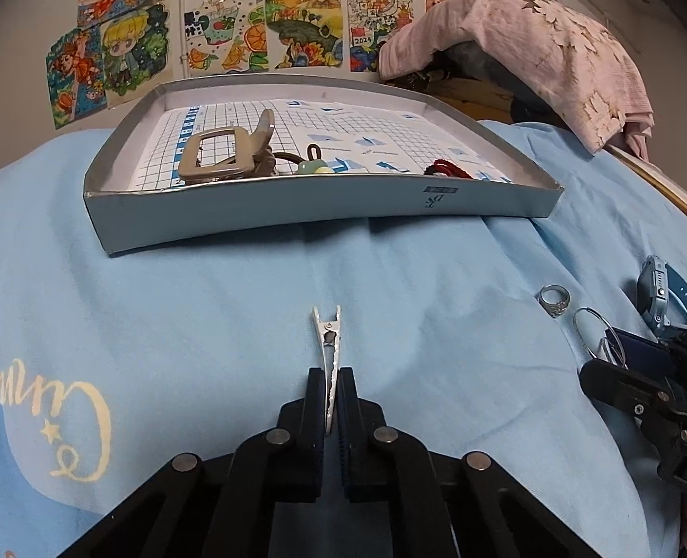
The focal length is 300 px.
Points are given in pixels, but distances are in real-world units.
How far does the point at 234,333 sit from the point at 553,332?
0.142m

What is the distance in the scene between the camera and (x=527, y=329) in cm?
11.7

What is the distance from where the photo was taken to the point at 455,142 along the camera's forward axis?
308 mm

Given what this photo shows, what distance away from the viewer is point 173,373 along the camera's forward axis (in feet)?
0.307

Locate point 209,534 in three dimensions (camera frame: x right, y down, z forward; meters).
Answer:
(-0.025, 0.049, 0.038)

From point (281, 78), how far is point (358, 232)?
257 millimetres

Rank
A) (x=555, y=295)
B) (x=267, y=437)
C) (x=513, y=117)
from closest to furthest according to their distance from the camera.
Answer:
(x=267, y=437) < (x=555, y=295) < (x=513, y=117)

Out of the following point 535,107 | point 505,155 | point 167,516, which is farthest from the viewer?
point 535,107

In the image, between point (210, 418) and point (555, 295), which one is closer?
point (210, 418)

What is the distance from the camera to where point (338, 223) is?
0.164m

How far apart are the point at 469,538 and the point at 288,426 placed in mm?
60

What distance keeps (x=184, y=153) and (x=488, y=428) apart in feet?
0.594

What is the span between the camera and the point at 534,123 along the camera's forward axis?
0.377m

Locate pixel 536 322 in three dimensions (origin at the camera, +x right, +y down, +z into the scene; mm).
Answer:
(92, 19, 121)

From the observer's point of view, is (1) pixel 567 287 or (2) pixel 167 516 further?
(1) pixel 567 287

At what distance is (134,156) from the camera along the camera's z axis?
16.6 centimetres

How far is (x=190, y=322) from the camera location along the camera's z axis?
0.359 feet

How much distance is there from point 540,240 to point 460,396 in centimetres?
16.4

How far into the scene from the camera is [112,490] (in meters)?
0.056

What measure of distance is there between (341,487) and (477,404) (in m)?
0.055

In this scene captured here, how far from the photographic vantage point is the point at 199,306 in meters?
0.115

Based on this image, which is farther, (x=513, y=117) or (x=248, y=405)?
(x=513, y=117)

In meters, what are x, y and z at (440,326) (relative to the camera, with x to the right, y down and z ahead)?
(0.042, 0.020, 0.123)
